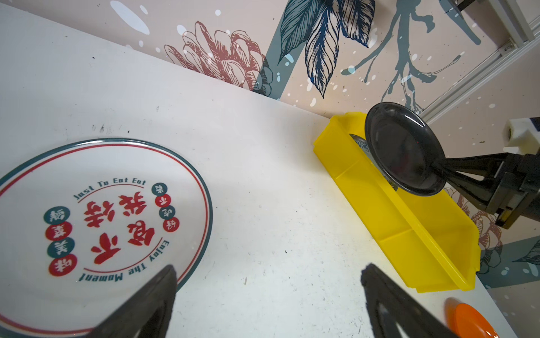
(1) Depth estimate for the spot at pixel (177, 300), please. Answer in a sentence.
Solution: Its depth is about 20.5 centimetres.
(2) Where along the depth axis is the spot at pixel (393, 182), counting from the camera? Tell me briefly.
Solution: 27.4 centimetres from the camera.
(3) What's the distance from my viewpoint to the spot at pixel (478, 152)? Answer in a sentence.
Solution: It's about 58.6 centimetres away.
(4) Is the spot at pixel (193, 217) less than 10 centimetres out from the lens?
Solution: no
(5) Please give distance of the spot at pixel (177, 300) from the spot at pixel (378, 154). Answer in a sentence.
Solution: I'd say 32.0 centimetres.
(6) What's the depth of the spot at pixel (109, 68) in this frame? Answer in a sentence.
Solution: The camera is 33.4 centimetres from the spot at pixel (109, 68).
(7) Now determine: the spot at pixel (129, 216) or the spot at pixel (378, 154), which is farther from the camera? Answer in a sentence.
Solution: The more distant is the spot at pixel (378, 154).
